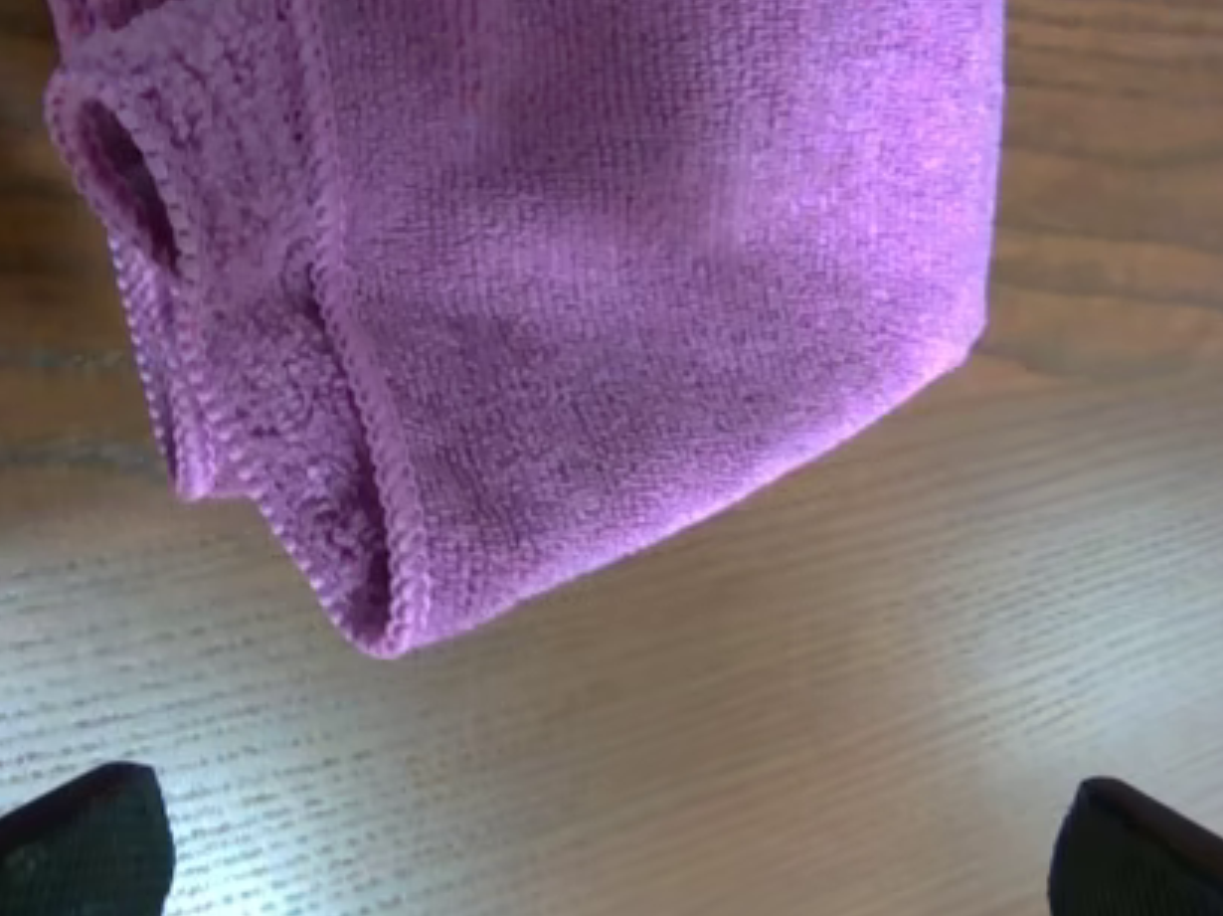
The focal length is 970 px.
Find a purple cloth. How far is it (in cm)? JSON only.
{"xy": [541, 192], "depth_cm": 13.5}
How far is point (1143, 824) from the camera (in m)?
0.081
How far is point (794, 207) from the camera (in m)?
0.150
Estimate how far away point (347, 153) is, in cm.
12.3
